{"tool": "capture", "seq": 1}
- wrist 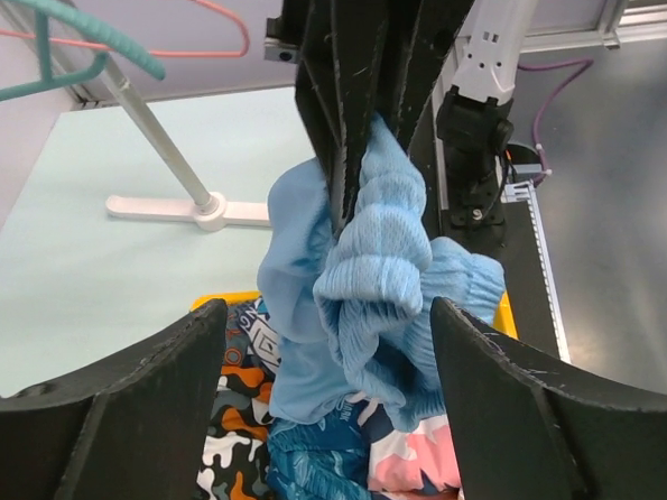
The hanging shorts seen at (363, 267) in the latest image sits 149 millimetres from the camera.
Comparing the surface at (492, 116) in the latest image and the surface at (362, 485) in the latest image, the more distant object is the surface at (492, 116) in the latest image.
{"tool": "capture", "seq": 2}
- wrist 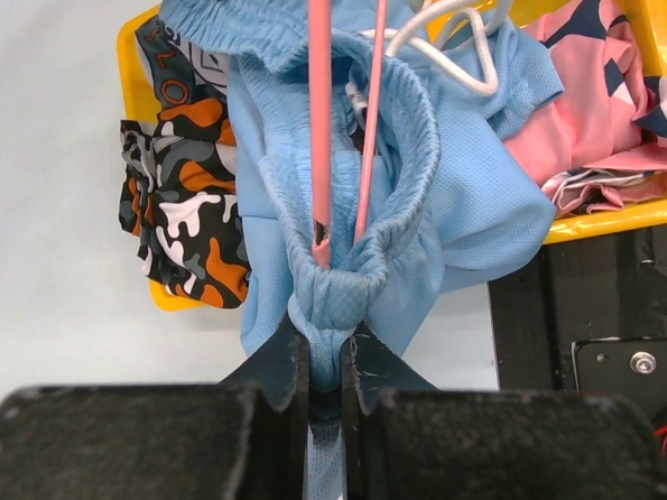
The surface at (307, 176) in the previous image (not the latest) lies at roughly 210 millimetres from the camera.
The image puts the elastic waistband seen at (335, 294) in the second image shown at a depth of 99 millimetres.
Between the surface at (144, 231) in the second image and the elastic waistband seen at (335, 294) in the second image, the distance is 270 millimetres.
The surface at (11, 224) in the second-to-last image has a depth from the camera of 758 millimetres.
